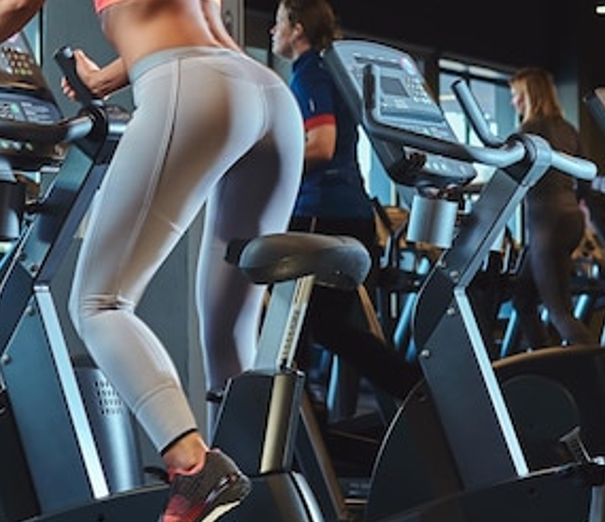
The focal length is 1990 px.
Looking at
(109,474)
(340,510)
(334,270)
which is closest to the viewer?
(334,270)

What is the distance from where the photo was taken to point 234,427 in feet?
9.18

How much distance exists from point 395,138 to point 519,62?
15.1m

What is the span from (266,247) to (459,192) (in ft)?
4.07

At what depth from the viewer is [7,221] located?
413 centimetres

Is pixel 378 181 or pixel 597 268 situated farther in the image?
pixel 378 181

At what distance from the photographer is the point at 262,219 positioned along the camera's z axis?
9.95 feet

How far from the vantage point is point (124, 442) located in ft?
11.0

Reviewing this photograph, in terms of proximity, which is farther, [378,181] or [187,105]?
[378,181]

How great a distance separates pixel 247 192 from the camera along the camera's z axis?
9.90 feet

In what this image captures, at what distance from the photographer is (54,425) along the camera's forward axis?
3.09m

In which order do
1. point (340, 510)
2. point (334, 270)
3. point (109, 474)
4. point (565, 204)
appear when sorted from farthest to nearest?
1. point (565, 204)
2. point (340, 510)
3. point (109, 474)
4. point (334, 270)

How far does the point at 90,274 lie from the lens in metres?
2.88

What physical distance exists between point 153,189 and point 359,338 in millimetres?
2462

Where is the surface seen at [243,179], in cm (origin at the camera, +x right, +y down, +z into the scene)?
(-9, -12, 302)

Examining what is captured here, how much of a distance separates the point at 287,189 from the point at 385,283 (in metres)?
5.07

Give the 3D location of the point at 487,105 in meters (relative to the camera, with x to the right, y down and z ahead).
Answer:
(1.76, -1.48, 18.90)

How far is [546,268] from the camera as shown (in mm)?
7122

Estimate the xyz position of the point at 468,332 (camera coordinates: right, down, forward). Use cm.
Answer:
(29, 13, 354)

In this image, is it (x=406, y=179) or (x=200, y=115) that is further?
(x=406, y=179)

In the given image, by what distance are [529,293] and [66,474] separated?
238 inches

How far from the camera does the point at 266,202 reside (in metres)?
3.02

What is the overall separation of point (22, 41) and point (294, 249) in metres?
1.32
